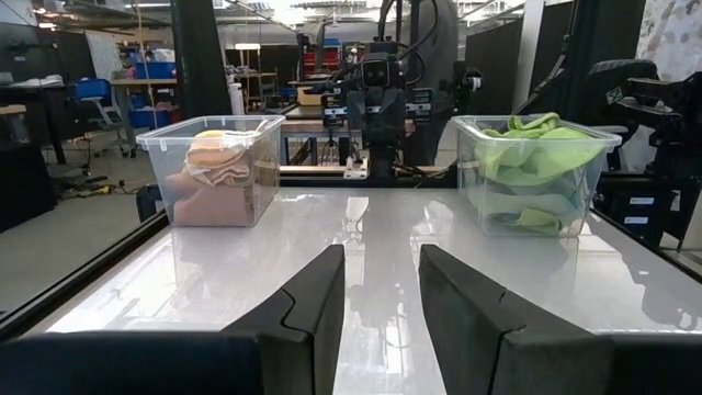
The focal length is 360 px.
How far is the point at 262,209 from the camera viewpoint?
64.2 centimetres

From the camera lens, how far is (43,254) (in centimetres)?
245.0

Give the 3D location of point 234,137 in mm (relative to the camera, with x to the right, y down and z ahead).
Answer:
(-173, -91, 516)

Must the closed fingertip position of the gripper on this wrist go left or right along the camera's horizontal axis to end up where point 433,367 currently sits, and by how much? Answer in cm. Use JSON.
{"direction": "right", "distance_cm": 6.0}

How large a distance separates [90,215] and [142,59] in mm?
2600

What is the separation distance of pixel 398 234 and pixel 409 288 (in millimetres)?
144

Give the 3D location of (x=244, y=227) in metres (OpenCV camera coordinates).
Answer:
(-0.181, 0.045, 0.588)

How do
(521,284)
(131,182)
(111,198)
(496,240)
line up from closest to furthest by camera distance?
(521,284)
(496,240)
(111,198)
(131,182)

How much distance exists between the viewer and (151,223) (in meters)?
0.579

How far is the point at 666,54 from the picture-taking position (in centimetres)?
240.3

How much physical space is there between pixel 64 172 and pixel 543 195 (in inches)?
201.86

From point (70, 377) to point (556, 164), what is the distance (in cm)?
54.8

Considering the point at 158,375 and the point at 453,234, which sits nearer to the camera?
the point at 158,375

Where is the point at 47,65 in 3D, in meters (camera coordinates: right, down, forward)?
(-3.668, -1.624, 4.221)

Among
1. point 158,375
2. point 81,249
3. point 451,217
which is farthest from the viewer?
point 81,249

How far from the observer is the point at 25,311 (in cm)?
37.1

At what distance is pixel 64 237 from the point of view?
105.95 inches

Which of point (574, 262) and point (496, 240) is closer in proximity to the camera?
point (574, 262)

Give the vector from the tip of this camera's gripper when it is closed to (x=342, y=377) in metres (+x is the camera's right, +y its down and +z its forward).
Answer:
(-0.019, 0.132, 0.192)

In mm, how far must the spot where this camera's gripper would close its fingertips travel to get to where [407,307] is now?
297

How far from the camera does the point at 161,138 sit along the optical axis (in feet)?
1.690

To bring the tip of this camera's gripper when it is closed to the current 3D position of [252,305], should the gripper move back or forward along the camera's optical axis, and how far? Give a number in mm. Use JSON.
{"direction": "forward", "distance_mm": 285}

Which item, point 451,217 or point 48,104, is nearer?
point 451,217

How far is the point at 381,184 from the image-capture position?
0.770m

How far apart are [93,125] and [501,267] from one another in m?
5.890

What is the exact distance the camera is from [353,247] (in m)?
0.519

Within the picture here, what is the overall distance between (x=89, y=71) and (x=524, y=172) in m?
5.999
